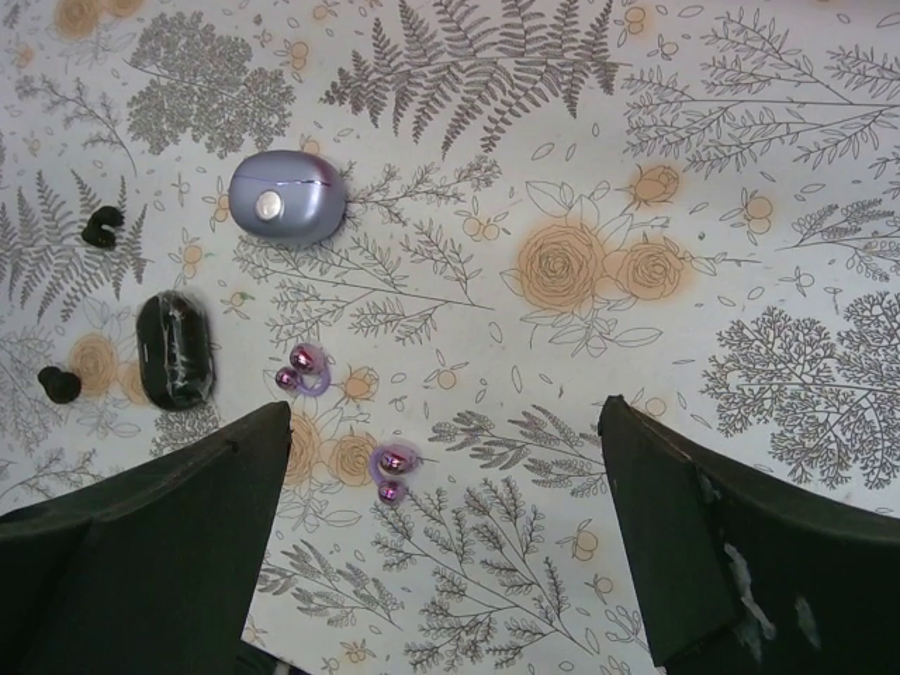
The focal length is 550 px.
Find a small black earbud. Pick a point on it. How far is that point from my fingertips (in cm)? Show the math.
Where the fingertips would meet: pixel (445, 415), depth ≈ 14.9 cm
Small black earbud: pixel (61, 386), depth ≈ 33.3 cm
Forward = object depth - fingertip depth = 33.3 - 14.9 = 18.4 cm
Right of the fingertips ≈ -23.6 cm
Down from the fingertips ≈ 0.7 cm
Straight-line distance = √(forward² + right² + down²) = √(18.4² + (-23.6)² + 0.7²) = 29.9 cm
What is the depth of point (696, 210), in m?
0.247
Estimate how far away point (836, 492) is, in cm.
22.4
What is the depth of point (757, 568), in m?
0.074
